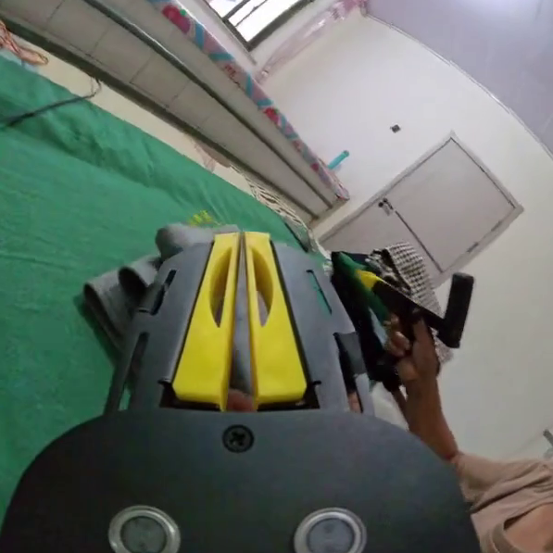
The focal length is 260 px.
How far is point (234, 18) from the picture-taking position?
8.974 ft

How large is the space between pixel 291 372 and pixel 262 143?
210.0 cm

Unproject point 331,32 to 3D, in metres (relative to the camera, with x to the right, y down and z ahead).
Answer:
(1.217, -4.534, 3.536)

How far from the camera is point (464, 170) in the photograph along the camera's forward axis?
2.829 metres

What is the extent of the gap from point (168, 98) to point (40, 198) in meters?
1.297

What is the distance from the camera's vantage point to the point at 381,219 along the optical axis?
3.302m

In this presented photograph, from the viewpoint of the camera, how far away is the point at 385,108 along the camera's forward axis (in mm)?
3268

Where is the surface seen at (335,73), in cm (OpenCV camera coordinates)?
(112.0, -337.5, 353.5)

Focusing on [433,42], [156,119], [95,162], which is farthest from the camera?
[433,42]

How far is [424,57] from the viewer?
2.957 meters

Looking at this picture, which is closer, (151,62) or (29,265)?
(29,265)

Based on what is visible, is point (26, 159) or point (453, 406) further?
point (453, 406)

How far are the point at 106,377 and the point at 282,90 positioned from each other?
4.938 m

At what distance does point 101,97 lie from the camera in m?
0.545

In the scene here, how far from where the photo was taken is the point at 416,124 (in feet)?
10.147

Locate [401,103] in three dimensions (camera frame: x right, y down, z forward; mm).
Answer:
(1990, -2518, 3167)

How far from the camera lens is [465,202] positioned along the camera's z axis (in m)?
2.835

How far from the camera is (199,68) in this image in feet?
3.592

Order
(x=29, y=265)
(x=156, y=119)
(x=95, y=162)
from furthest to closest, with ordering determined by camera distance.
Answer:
(x=156, y=119) → (x=95, y=162) → (x=29, y=265)

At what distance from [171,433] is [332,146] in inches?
162.41

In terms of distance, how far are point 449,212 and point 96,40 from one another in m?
3.820

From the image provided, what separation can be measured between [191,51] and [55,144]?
1119 millimetres
